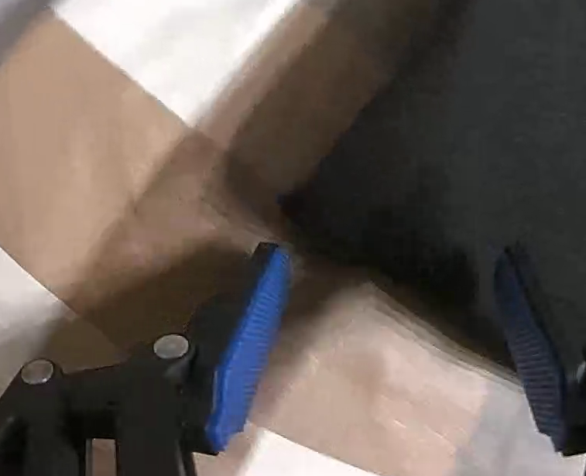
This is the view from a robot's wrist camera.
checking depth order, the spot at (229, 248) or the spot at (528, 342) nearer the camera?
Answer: the spot at (528, 342)
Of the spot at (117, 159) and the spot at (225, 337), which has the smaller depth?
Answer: the spot at (225, 337)
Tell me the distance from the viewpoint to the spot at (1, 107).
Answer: 0.142 m
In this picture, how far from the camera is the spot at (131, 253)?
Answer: 0.152 m
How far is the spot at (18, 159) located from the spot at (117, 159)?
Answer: 0.036 m
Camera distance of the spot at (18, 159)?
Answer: 0.143 m
